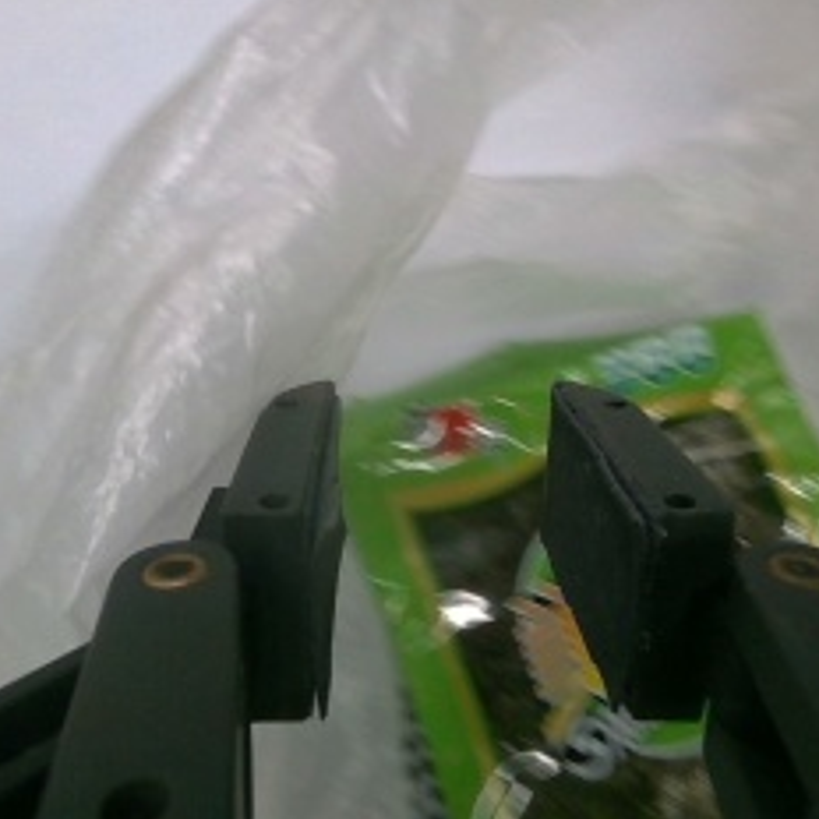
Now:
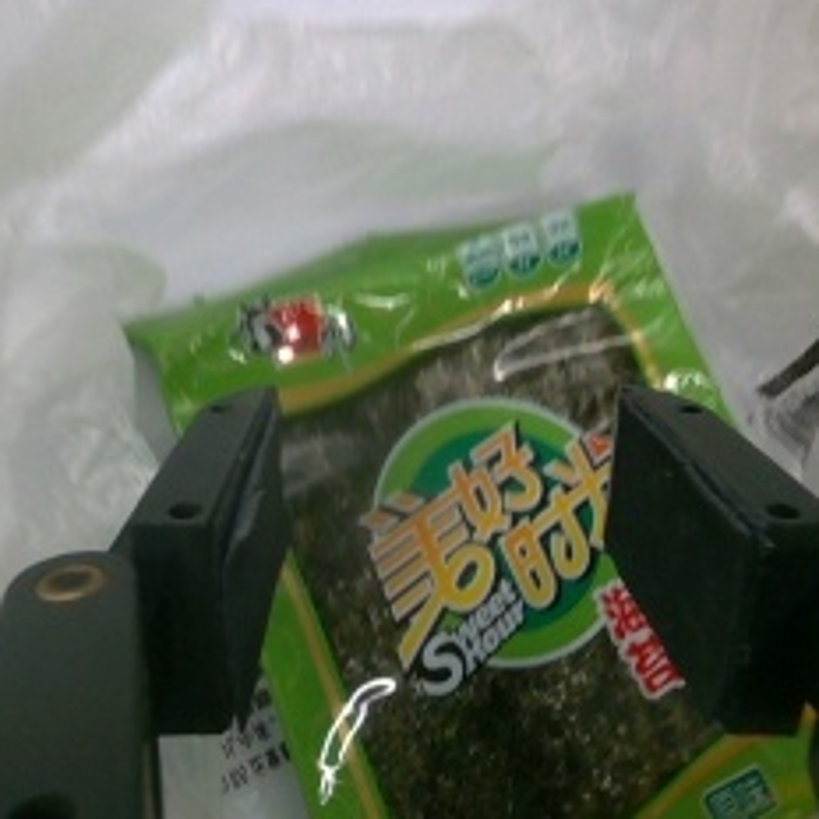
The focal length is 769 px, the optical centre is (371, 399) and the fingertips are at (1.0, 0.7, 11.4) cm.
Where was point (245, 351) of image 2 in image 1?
[406, 447]
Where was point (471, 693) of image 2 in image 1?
[620, 779]
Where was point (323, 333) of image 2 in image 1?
[474, 434]
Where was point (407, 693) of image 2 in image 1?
[555, 774]
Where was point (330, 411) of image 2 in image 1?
[482, 507]
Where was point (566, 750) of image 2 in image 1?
out of view
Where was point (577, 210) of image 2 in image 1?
[706, 325]
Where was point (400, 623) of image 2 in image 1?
[548, 706]
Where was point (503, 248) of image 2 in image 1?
[637, 359]
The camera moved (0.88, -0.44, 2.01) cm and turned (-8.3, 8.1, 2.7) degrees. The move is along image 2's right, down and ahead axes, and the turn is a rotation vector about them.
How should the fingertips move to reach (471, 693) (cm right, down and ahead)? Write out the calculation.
Match in image 1: (620, 779)
Lens distortion: small
Corrected for the turn = (620, 779) rotated by (8.3, -8.1, -2.7) degrees = (507, 630)
Shift in y = 630 − 693 = -63 px
Pixels from centre = 630 − 399 = 231 px
Depth = (focal length × move down − pixels from centre × move ahead) ÷ shift = (769 × (-0.44) − 231 × 2.01) ÷ (-63) = (-338.36 − 464.31) ÷ (-63) = -802.67 ÷ (-63) = 12.7 cm
Right of the camera = (x − centre x) × depth ÷ focal length = (471 − 371) × 12.7 ÷ 769 = 1.7 cm
Down from the camera = (y − centre y) × depth ÷ focal length = (693 − 399) × 12.7 ÷ 769 = 4.9 cm
Offset = (right, down, depth) − fingertips = (1.7, 4.9, 12.7) − (1.0, 0.7, 11.4) = (0.7, 4.2, 1.3) cm
Would closing now pinch that exact spot? no
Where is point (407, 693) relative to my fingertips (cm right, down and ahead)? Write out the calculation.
Match in image 1: (555, 774)
Lens distortion: small
Corrected for the turn = (555, 774) rotated by (8.3, -8.1, -2.7) degrees = (450, 632)
Shift in y = 632 − 693 = -61 px
Pixels from centre = 632 − 399 = 233 px
Depth = (focal length × move down − pixels from centre × move ahead) ÷ shift = (769 × (-0.44) − 233 × 2.01) ÷ (-61) = (-338.36 − 468.33) ÷ (-61) = -806.69 ÷ (-61) = 13.2 cm
Right of the camera = (x − centre x) × depth ÷ focal length = (407 − 371) × 13.2 ÷ 769 = 0.6 cm
Down from the camera = (y − centre y) × depth ÷ focal length = (693 − 399) × 13.2 ÷ 769 = 5.0 cm
Offset = (right, down, depth) − fingertips = (0.6, 5.0, 13.2) − (1.0, 0.7, 11.4) = (-0.4, 4.3, 1.8) cm
Would closing now pinch that exact spot? no
